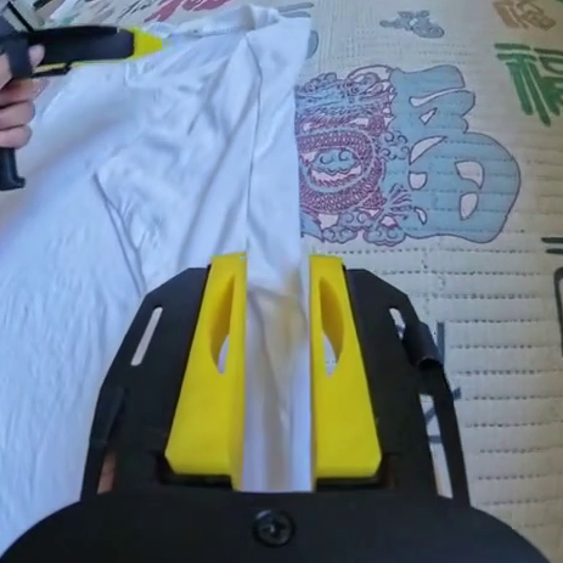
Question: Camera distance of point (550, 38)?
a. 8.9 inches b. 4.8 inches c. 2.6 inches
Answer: a

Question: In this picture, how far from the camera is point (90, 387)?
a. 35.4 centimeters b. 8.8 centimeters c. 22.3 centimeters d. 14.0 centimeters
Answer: c

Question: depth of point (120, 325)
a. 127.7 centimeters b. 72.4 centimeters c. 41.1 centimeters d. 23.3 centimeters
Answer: d

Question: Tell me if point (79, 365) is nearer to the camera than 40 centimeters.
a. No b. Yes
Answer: b

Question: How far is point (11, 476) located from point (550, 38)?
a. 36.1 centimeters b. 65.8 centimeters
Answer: b

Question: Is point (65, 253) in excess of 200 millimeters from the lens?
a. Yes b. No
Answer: a

